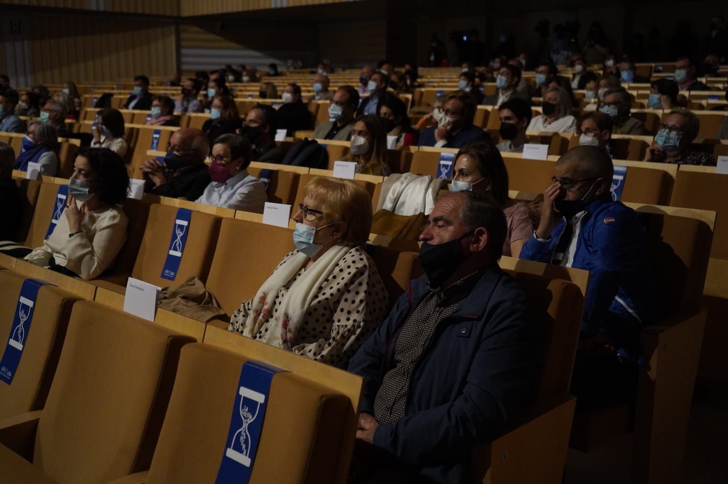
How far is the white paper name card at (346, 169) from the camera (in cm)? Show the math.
Opposite edges: (332, 170), (355, 170)
Actual size ≈ 11.6 cm
Apparent size = 355 - 332 = 23 px
Focal length ≈ 710 px
Distance from the camera = focal length × actual size / apparent size = 710 × 11.6 / 23 = 358.1 cm
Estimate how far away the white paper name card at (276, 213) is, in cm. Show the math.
Opposite edges: (263, 212), (289, 216)
Actual size ≈ 9.6 cm
Apparent size = √((289 - 263)² + (216 - 212)²) = 26 px
Distance from the camera = focal length × actual size / apparent size = 710 × 9.6 / 26 = 262.2 cm
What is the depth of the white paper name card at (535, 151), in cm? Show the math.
Opposite edges: (522, 150), (547, 152)
Actual size ≈ 13.1 cm
Apparent size = √((547 - 522)² + (152 - 150)²) = 25 px
Distance from the camera = focal length × actual size / apparent size = 710 × 13.1 / 25 = 372.0 cm
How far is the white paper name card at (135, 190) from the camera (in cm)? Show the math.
Opposite edges: (137, 179), (134, 199)
Actual size ≈ 9.6 cm
Apparent size = √((137 - 134)² + (199 - 179)²) = 20 px
Distance from the camera = focal length × actual size / apparent size = 710 × 9.6 / 20 = 340.8 cm
